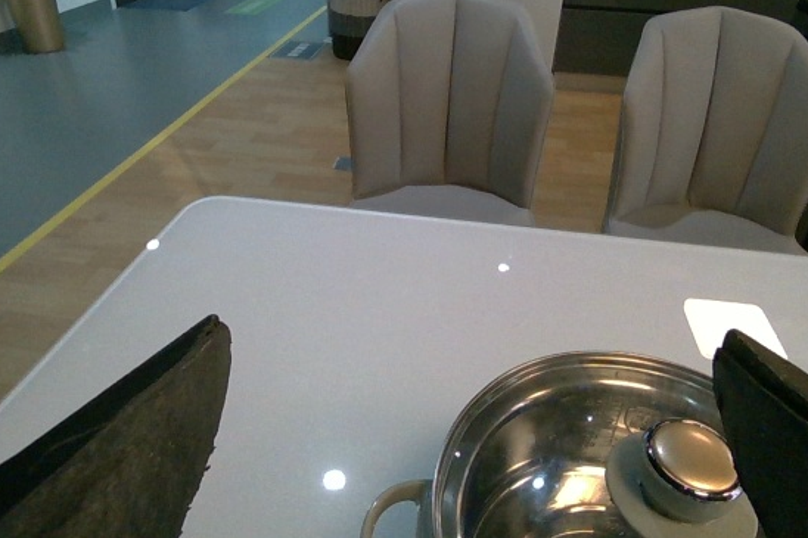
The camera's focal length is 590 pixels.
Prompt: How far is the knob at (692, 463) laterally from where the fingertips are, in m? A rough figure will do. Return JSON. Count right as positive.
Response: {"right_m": 0.12}

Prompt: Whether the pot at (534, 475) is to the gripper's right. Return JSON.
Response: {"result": true}

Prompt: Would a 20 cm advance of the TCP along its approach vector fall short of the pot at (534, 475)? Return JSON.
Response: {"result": false}

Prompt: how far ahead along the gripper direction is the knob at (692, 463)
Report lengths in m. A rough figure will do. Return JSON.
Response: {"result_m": 0.09}

